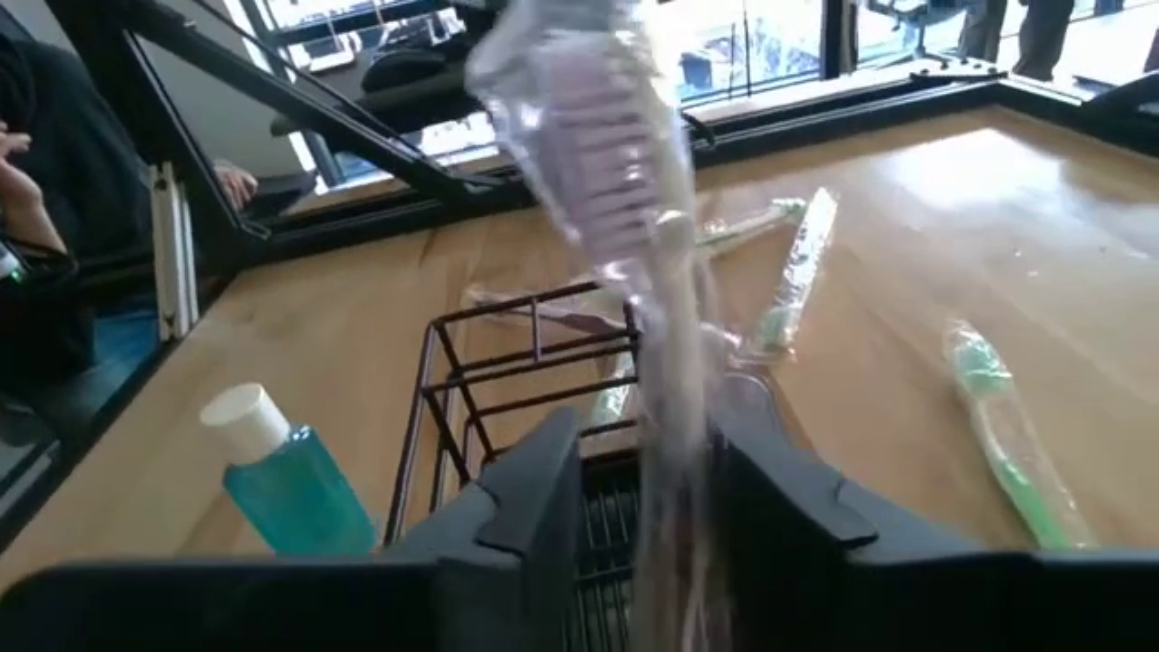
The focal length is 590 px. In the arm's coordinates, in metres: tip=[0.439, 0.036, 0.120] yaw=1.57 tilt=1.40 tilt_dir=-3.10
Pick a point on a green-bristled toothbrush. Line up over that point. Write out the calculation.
Green-bristled toothbrush: pixel (1036, 489)
Going straight down, the gripper lands: below the picture
Error right in the picture ≈ 0.129 m
Error up in the picture ≈ 0.067 m
Picture right, in the arm's axes = (cos(yaw), sin(yaw)) = (cos(1.57), sin(1.57)) = (0.001, 1.000)
Picture up, in the arm's axes = (-sin(yaw), cos(yaw)) = (-1.000, 0.001)
Move = error right × picture right + error up × picture up = 0.129 × (0.001, 1.000) + 0.067 × (-1.000, 0.001) = (-0.067, 0.129) m
Goal = tip + move = (0.439, 0.036) + (-0.067, 0.129) = (0.372, 0.165) m
Length of the move = √((-0.067)² + 0.129²) = 0.145 m
Lined up already (within 0.02 m)? 0.145 ≥ 0.02, so no
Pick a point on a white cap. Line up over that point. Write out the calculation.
White cap: pixel (243, 417)
Going straight down, the gripper lands: below the picture
Error right in the picture ≈ -0.140 m
Error up in the picture ≈ 0.071 m
Picture right, in the arm's axes = (cos(yaw), sin(yaw)) = (cos(1.57), sin(1.57)) = (0.001, 1.000)
Picture up, in the arm's axes = (-sin(yaw), cos(yaw)) = (-1.000, 0.001)
Move = error right × picture right + error up × picture up = -0.140 × (0.001, 1.000) + 0.071 × (-1.000, 0.001) = (-0.071, -0.140) m
Goal = tip + move = (0.439, 0.036) + (-0.071, -0.140) = (0.368, -0.104) m
Length of the move = √((-0.071)² + (-0.140)²) = 0.157 m
Lined up already (within 0.02 m)? 0.157 ≥ 0.02, so no
